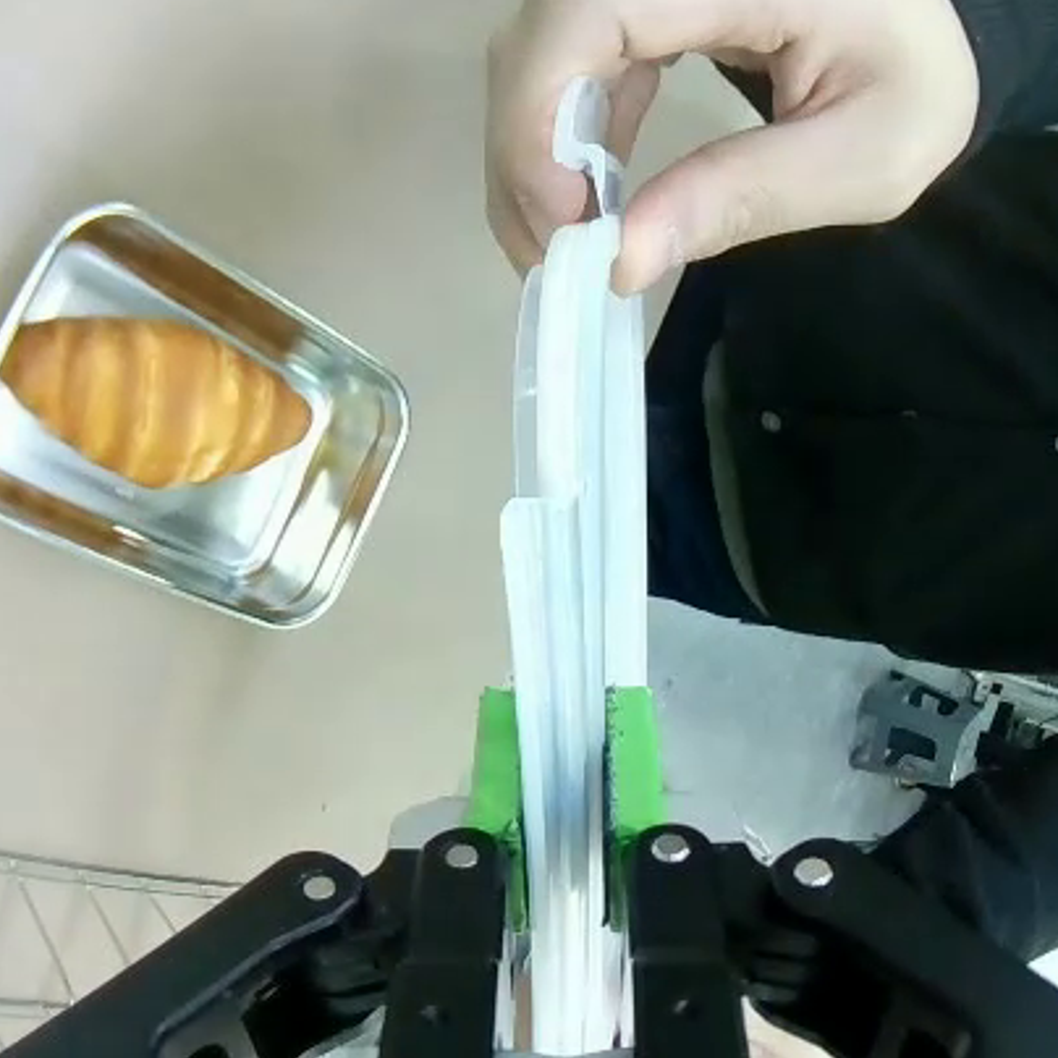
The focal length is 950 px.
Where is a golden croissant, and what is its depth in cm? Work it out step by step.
Position in the image: (161, 401)
Opposite edges: (117, 472), (190, 325)
Apparent size = sqrt((190 - 117)^2 + (472 - 325)^2) = 164 px
Real size ≈ 6.8 cm
Depth = focal length * real size / apparent size = 950 * 6.8 / 164 = 39.4 cm
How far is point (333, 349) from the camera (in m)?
0.416
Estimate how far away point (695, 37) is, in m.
0.185
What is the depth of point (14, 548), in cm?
36.8
